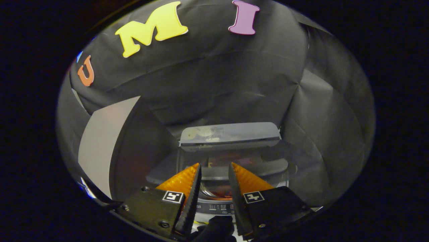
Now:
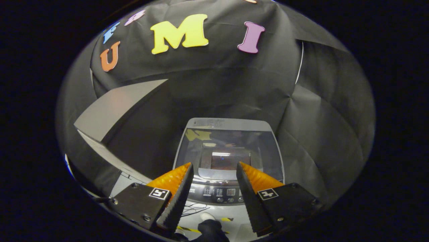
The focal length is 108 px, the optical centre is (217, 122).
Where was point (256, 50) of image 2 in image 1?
[252, 31]
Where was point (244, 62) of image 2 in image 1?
[240, 46]
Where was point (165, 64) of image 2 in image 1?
[142, 64]
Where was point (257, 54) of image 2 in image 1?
[255, 36]
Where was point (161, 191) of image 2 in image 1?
on the gripper
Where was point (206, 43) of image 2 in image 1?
[185, 30]
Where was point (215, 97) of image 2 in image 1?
[210, 89]
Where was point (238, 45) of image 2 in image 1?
[229, 27]
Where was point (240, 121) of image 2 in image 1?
[244, 126]
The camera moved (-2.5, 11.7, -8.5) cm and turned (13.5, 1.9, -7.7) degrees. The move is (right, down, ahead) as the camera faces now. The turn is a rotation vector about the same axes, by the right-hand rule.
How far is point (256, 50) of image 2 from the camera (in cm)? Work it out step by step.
In image 1: (252, 31)
Lens distortion: too large to triangulate
Estimated depth ~ 49.7 cm
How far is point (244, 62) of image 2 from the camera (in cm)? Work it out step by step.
In image 1: (240, 46)
Lens distortion: too large to triangulate
Estimated depth ~ 57.0 cm
